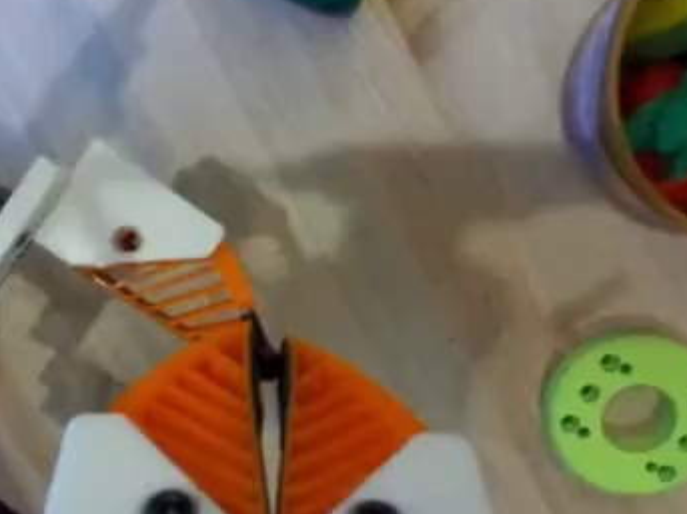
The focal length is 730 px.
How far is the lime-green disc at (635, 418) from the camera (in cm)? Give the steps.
True size ≈ 8.7 cm
Opposite edges: (635, 335), (635, 493)
Size in the image = 493 - 335 = 158 px
Depth = focal length · true size / size in the image = 730 · 8.7 / 158 = 40.2 cm
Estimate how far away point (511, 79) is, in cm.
37.8
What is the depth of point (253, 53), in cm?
39.0
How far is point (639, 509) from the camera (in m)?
0.41
